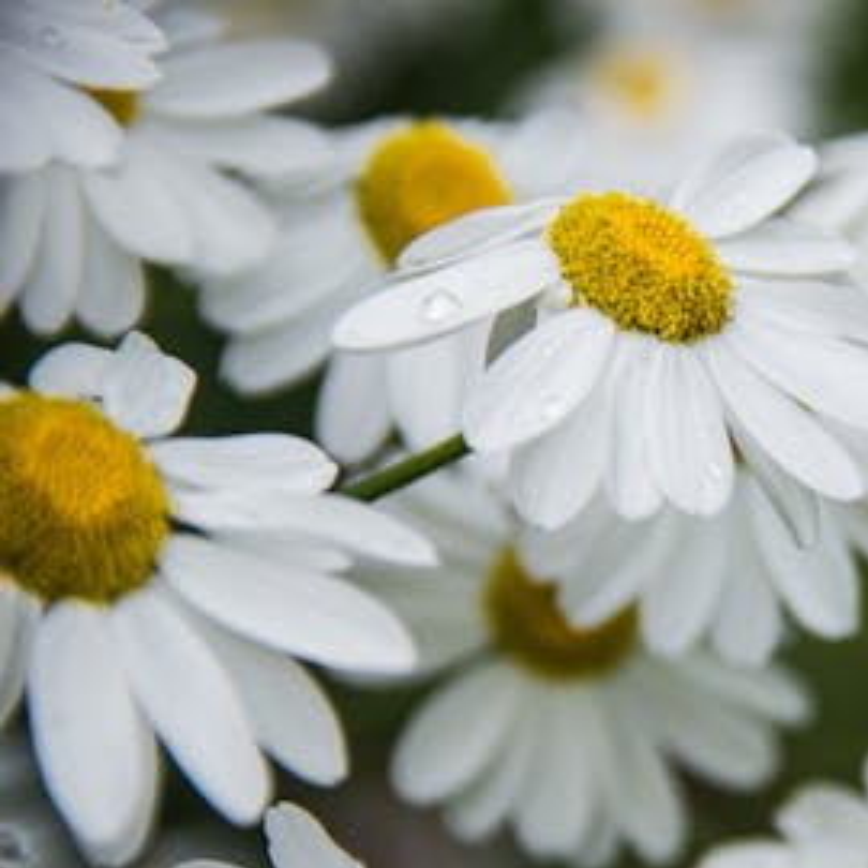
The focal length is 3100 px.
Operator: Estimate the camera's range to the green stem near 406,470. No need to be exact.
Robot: 20 cm
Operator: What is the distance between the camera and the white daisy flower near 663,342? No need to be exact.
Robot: 20 cm
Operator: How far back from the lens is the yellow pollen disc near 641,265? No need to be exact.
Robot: 20 cm
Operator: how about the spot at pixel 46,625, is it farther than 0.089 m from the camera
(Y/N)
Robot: Y
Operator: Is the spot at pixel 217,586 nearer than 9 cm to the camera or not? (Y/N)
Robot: N
